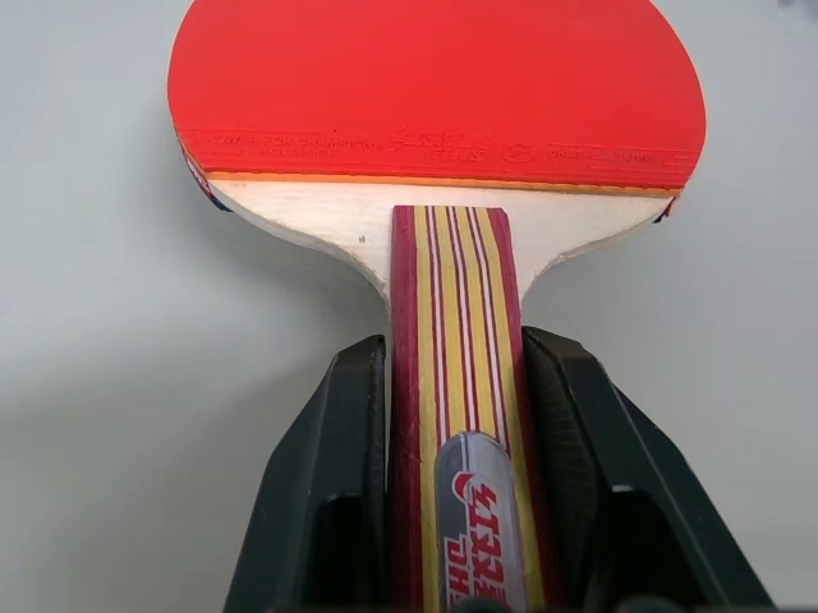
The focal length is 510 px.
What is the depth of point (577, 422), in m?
0.064
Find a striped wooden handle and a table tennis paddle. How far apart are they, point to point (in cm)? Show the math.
Striped wooden handle: at (469, 530), depth ≈ 6.7 cm
Table tennis paddle: at (413, 139), depth ≈ 11.4 cm
Offset in the image plane ≈ 6.8 cm
Depth offset = 11.4 − 6.7 = 4.7 cm
Distance = √(offset in the image plane² + depth offset²) = √(6.8² + 4.7²) = 8.3 cm
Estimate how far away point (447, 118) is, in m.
0.116
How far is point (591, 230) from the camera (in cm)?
10.7
